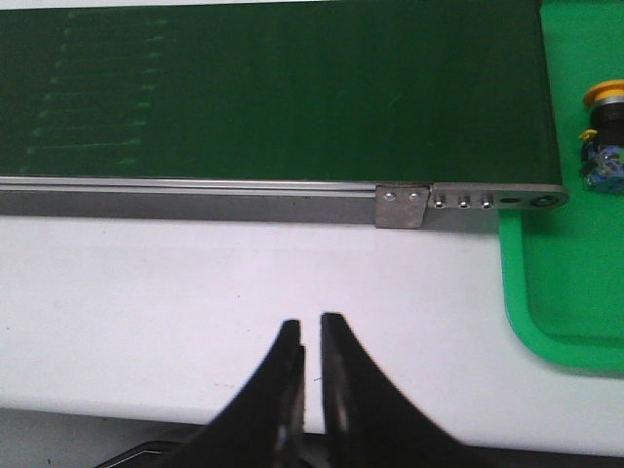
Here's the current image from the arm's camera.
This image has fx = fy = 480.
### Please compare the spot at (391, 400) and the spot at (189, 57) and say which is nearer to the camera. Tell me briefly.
That would be the spot at (391, 400).

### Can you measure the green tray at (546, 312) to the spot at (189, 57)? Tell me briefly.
Looks like 30.5 centimetres.

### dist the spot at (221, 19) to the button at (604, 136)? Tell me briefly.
That's roughly 28.6 centimetres.

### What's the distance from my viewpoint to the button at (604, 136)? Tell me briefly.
Roughly 33.7 centimetres from the viewpoint.

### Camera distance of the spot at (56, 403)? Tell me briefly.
It's 34.0 centimetres away.

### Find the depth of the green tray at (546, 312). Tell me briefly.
It's about 32.3 centimetres away.

